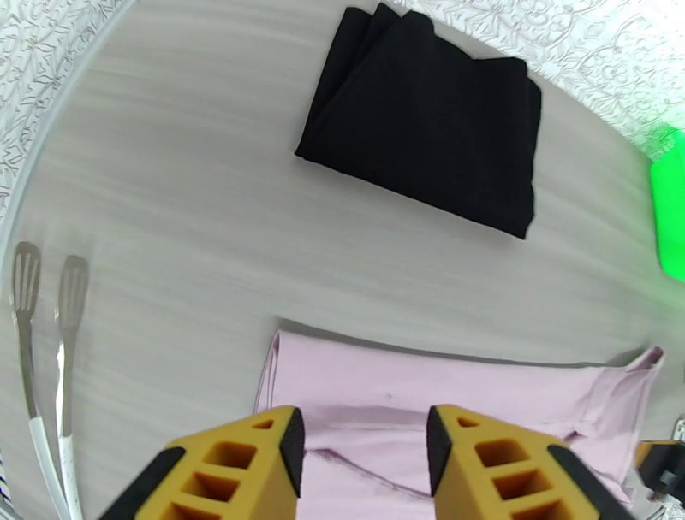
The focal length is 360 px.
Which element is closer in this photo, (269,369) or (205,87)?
(269,369)

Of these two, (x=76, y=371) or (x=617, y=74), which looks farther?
(x=617, y=74)

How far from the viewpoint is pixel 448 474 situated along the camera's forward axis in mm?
67

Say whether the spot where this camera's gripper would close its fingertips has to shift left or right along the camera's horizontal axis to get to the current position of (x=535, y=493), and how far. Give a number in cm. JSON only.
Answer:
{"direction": "right", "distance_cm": 3.4}

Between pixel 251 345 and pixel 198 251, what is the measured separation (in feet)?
0.263

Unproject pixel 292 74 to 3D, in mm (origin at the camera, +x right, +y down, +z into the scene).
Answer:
(-59, -163, 301)

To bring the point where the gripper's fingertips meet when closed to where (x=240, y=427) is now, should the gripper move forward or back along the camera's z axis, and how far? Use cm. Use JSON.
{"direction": "back", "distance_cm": 1.8}

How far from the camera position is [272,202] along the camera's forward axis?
0.273 meters

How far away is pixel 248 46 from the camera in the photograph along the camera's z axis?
29.5 cm

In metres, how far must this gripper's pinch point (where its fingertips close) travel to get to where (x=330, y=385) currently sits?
0.177

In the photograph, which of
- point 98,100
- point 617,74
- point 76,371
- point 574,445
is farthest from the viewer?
point 617,74

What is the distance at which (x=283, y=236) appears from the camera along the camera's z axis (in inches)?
10.65

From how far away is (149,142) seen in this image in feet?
0.829

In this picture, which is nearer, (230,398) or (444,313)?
(230,398)

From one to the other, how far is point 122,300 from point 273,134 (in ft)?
0.599

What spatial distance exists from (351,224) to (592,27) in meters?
0.402

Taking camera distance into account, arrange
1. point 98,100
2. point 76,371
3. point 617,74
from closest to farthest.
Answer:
point 76,371 → point 98,100 → point 617,74

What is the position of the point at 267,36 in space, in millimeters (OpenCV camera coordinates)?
(-89, -215, 304)

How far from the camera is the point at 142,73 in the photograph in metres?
0.260

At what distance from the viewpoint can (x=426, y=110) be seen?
0.297m

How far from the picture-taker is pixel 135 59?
0.260m

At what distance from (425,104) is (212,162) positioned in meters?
0.190

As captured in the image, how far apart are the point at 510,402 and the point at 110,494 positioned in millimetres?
376

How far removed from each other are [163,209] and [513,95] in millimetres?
345

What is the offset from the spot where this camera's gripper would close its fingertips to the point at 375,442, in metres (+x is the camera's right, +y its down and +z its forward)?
(0.013, 0.106, 0.167)

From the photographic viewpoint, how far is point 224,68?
284 mm

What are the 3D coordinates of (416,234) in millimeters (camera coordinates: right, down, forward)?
(51, -13, 302)
